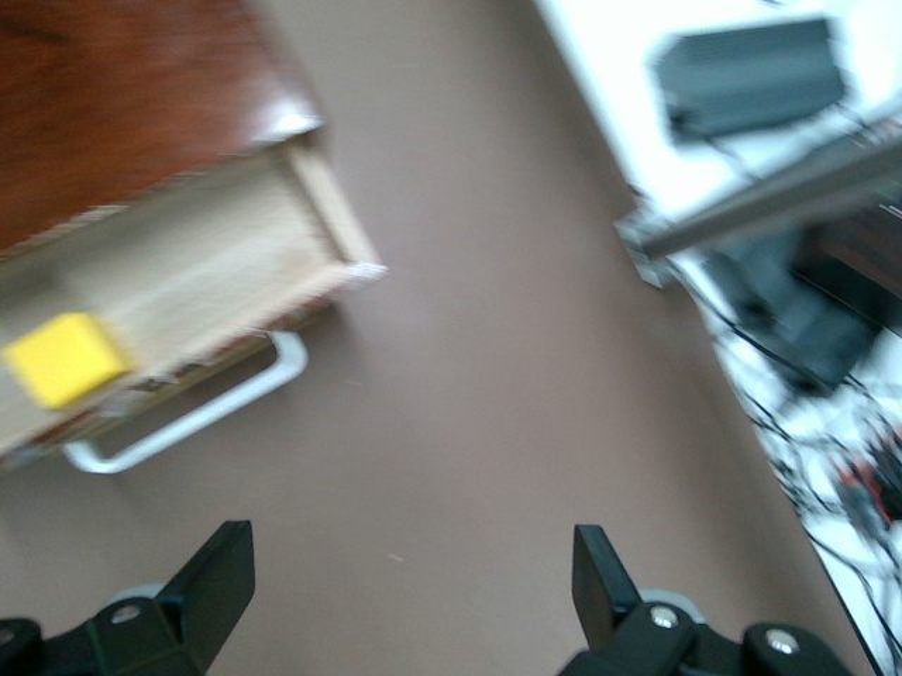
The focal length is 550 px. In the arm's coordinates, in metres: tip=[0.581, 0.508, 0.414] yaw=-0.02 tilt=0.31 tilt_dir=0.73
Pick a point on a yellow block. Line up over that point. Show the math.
Yellow block: at (66, 358)
Where the gripper would land: (348, 436)
Offset right in the image ≈ -0.195 m
Offset up in the image ≈ 0.069 m
Image right, in the arm's axes = (cos(yaw), sin(yaw)) = (cos(-0.02), sin(-0.02)) = (1.000, -0.020)
Image up, in the arm's axes = (-sin(yaw), cos(yaw)) = (0.020, 1.000)
Move = offset right × image right + offset up × image up = -0.195 × (1.000, -0.020) + 0.069 × (0.020, 1.000) = (-0.194, 0.073) m
New position = tip + move = (0.581, 0.508) + (-0.194, 0.073) = (0.387, 0.581) m
Length of the move = √((-0.194)² + 0.073²) = 0.207 m
Lined up already (within 0.02 m)? 0.207 ≥ 0.02, so no
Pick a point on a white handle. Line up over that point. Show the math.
White handle: at (289, 365)
Where the gripper would land: (348, 436)
Offset right in the image ≈ -0.060 m
Offset up in the image ≈ 0.074 m
Image right, in the arm's axes = (cos(yaw), sin(yaw)) = (cos(-0.02), sin(-0.02)) = (1.000, -0.020)
Image up, in the arm's axes = (-sin(yaw), cos(yaw)) = (0.020, 1.000)
Move = offset right × image right + offset up × image up = -0.060 × (1.000, -0.020) + 0.074 × (0.020, 1.000) = (-0.059, 0.075) m
New position = tip + move = (0.581, 0.508) + (-0.059, 0.075) = (0.522, 0.583) m
Length of the move = √((-0.059)² + 0.075²) = 0.095 m
Lined up already (within 0.02 m)? 0.095 ≥ 0.02, so no
